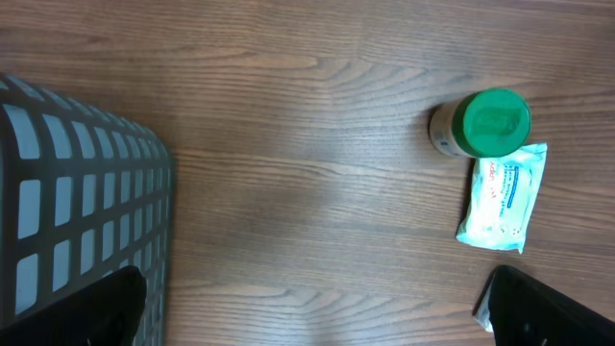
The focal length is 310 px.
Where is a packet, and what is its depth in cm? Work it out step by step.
Pixel: (506, 177)
Endpoints: (472, 185), (534, 201)
Span in pixels = √((534 − 472)² + (201 − 185)²) = 64 px
Actual span ≈ 7.3 cm
Distance = focal length × actual span / span in pixels = 310 × 7.3 / 64 = 35.4 cm
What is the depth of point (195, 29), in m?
0.368
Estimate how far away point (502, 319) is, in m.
0.090
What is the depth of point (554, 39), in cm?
37.0
